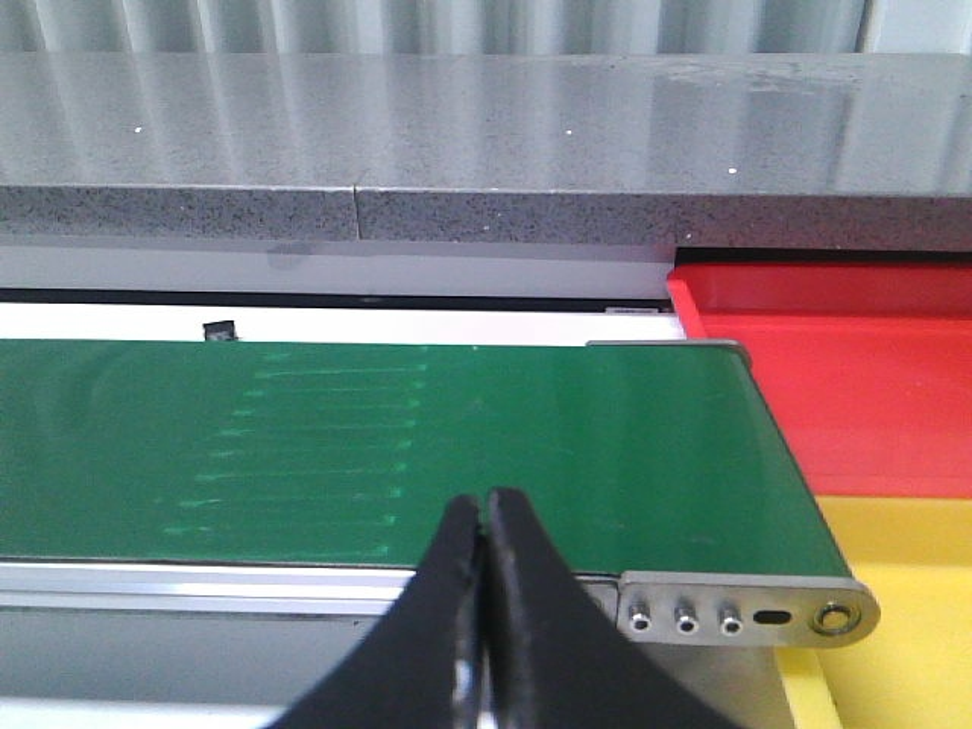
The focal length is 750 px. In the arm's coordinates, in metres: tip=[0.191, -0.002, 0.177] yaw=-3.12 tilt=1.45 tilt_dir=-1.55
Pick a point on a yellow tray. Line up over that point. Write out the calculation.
Yellow tray: at (905, 676)
Spot straight below the gripper: below the picture
Offset right in the picture ≈ 0.146 m
Offset up in the picture ≈ 0.106 m
Picture right, in the arm's axes = (cos(yaw), sin(yaw)) = (cos(-3.12), sin(-3.12)) = (-1.000, -0.022)
Picture up, in the arm's axes = (-sin(yaw), cos(yaw)) = (0.022, -1.000)
Move = offset right · picture right + offset up · picture up = 0.146 · (-1.000, -0.022) + 0.106 · (0.022, -1.000) = (-0.144, -0.109) m
New position = tip + move = (0.191, -0.002) + (-0.144, -0.109) = (0.047, -0.111) m
Distance to move = √((-0.144)² + (-0.109)²) = 0.181 m
Lined up before the move (within 0.02 m)? 0.181 ≥ 0.02, so no
